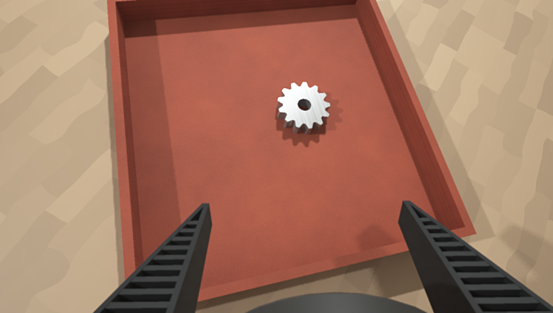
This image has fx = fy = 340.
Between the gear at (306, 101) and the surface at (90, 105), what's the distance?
Measured in 3D, the distance from the gear at (306, 101) to the surface at (90, 105) is 13.2 cm.

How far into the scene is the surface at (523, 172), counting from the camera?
The distance from the camera to the surface at (523, 172) comes out to 22.6 cm.

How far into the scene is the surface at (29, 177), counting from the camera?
The surface at (29, 177) appears at a camera distance of 18.5 cm.

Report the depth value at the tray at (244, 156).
The distance from the camera to the tray at (244, 156) is 20.2 cm.

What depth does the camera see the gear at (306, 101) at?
In camera coordinates, the gear at (306, 101) has a depth of 21.4 cm.

